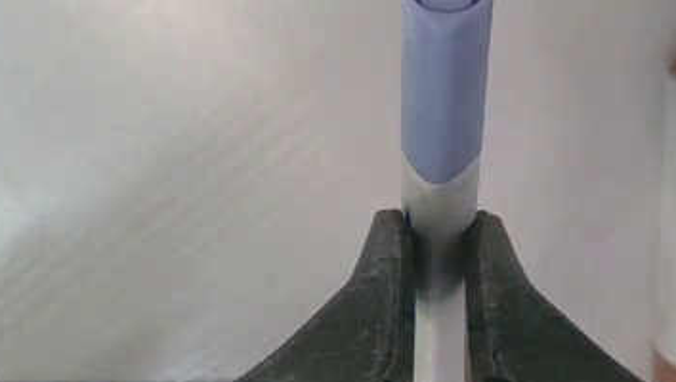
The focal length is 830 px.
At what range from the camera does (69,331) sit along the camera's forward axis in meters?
0.26

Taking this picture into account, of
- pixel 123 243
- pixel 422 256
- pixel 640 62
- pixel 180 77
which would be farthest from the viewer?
pixel 123 243

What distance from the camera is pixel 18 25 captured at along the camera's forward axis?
20.8cm

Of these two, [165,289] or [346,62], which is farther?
[165,289]

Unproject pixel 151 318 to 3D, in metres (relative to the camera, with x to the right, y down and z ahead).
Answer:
(-0.053, 0.037, 0.254)

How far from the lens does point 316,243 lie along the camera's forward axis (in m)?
0.23

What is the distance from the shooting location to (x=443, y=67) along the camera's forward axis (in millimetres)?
109

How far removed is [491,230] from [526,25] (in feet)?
0.25

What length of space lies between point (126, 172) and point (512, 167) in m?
0.10

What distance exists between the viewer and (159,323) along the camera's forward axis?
0.833ft

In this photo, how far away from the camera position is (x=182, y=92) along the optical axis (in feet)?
0.69

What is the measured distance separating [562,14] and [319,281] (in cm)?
10.2

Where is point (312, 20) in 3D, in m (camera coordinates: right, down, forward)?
(-0.006, -0.041, 0.195)

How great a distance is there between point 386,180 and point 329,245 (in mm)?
27

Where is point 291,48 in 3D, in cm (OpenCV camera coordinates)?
(-1.1, -3.4, 20.0)

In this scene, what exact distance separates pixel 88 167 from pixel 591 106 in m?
0.13

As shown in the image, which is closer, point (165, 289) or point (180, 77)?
point (180, 77)

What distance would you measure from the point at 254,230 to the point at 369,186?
35 millimetres

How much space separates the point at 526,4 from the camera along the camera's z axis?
0.18 meters

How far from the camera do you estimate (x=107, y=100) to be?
216 millimetres

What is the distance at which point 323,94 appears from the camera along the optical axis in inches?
8.08

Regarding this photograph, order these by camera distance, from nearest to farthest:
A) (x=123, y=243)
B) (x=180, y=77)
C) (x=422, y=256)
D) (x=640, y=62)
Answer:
(x=422, y=256)
(x=640, y=62)
(x=180, y=77)
(x=123, y=243)

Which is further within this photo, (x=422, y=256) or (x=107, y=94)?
(x=107, y=94)
